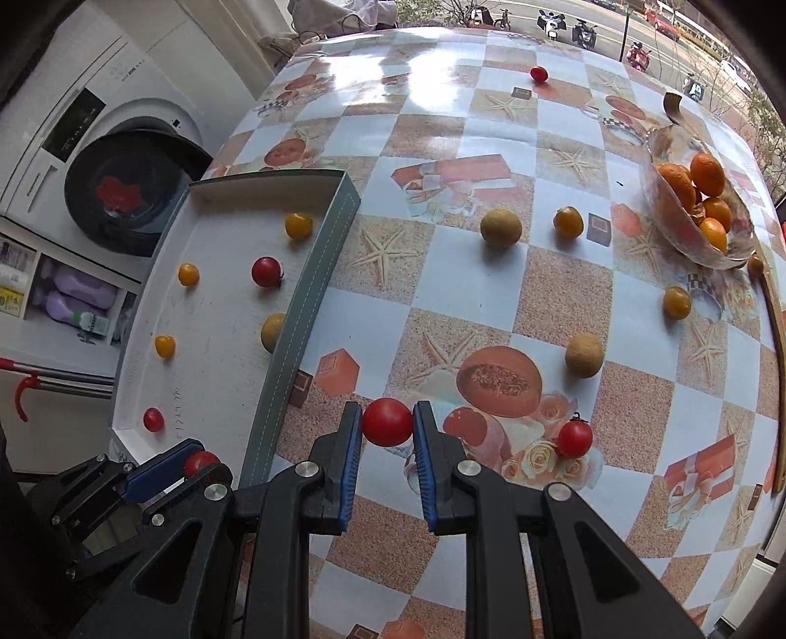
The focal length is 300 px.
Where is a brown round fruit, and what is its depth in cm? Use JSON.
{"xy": [500, 225], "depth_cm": 16.7}
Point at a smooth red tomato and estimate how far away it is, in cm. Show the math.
Location: (386, 422)
Opposite edges: (387, 397), (387, 447)
Size in the image = 447 - 397 = 50 px
Real size ~ 2.1 cm
Distance from the camera = focal length * real size / size in the image = 300 * 2.1 / 50 = 12.6 cm
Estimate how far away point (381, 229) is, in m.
0.212
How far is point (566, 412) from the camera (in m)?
0.153
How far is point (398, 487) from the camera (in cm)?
17.0
